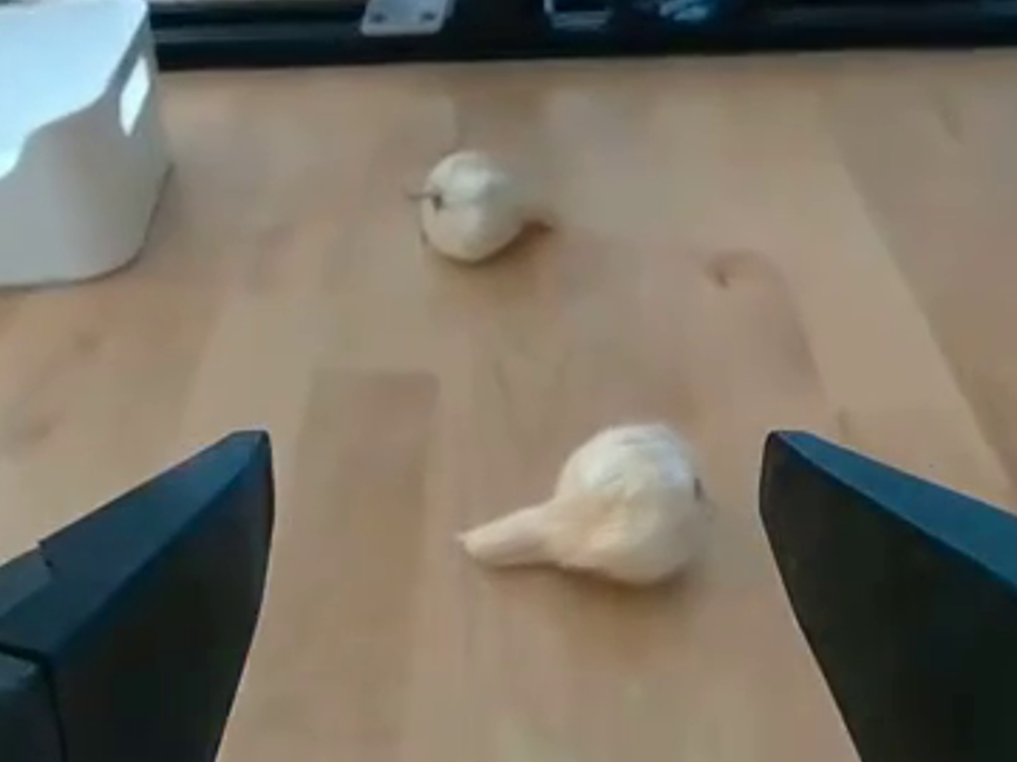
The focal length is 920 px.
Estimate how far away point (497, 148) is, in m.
0.483
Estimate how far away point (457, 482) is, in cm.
30.7
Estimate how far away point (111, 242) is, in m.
0.405
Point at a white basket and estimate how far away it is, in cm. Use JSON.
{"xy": [18, 162], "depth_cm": 36.7}
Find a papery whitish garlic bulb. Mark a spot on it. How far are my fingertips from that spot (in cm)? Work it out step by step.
Where the fingertips would meet: pixel (523, 489), depth: about 11.0 cm
Papery whitish garlic bulb: pixel (616, 528), depth: about 25.1 cm
Ahead = object depth - fingertip depth = 25.1 - 11.0 = 14.1 cm
Right of the fingertips: about 3.8 cm
Down from the fingertips: about 3.5 cm
Straight-line distance = sqrt(ahead^2 + right^2 + down^2) = sqrt(14.1^2 + 3.8^2 + 3.5^2) = 15.0 cm
